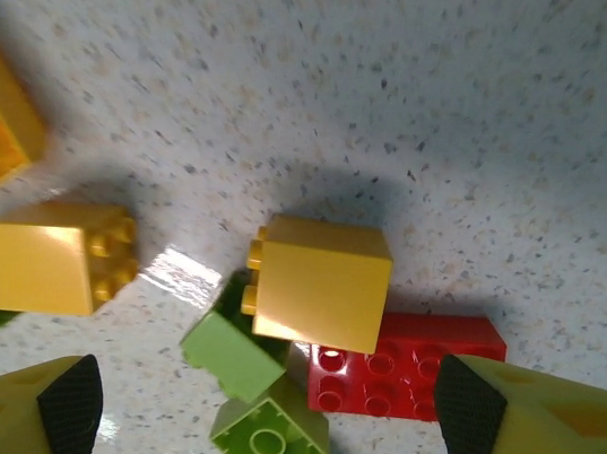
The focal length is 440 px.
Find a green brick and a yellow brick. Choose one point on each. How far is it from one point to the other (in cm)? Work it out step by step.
Green brick: pixel (245, 361), depth ≈ 14.2 cm
Yellow brick: pixel (58, 259), depth ≈ 14.4 cm
Gap across the image ≈ 6.9 cm
Depth gap = 14.4 - 14.2 = 0.2 cm
Total distance = √(gap across the image² + depth gap²) = √(6.9² + 0.2²) = 6.9 cm
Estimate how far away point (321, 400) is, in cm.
15.2
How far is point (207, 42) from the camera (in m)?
0.150
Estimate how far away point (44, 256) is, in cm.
14.4
